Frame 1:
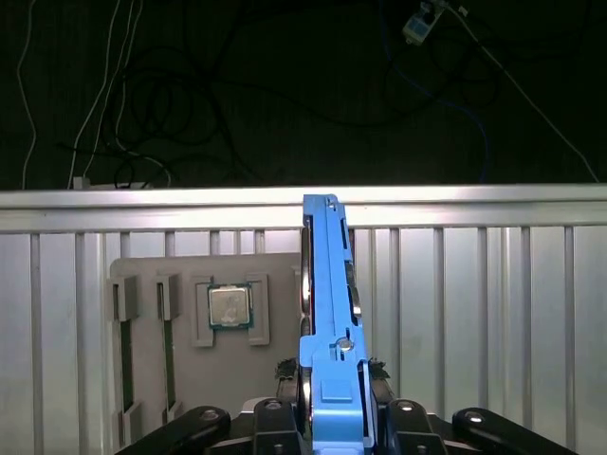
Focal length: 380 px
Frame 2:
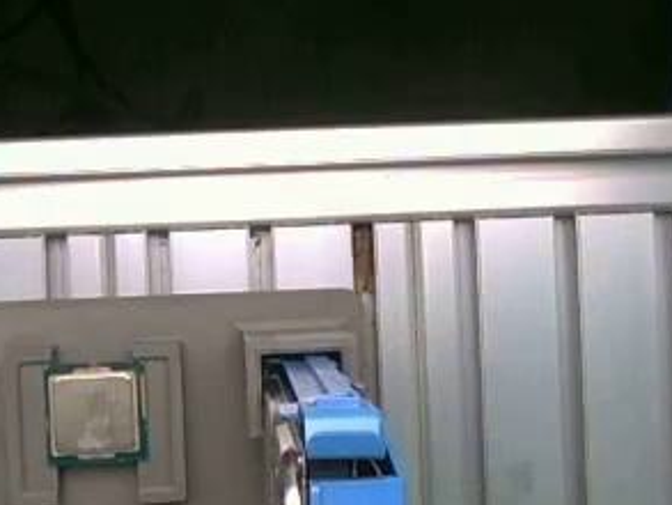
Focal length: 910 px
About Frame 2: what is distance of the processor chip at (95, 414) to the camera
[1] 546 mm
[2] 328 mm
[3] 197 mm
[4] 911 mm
2
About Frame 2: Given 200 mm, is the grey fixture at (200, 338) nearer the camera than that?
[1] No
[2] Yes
1
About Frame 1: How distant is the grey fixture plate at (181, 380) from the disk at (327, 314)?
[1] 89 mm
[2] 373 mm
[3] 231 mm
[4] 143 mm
3
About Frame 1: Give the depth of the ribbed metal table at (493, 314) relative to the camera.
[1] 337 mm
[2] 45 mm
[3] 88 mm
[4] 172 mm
1
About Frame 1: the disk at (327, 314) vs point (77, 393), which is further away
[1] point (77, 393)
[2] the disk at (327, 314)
1
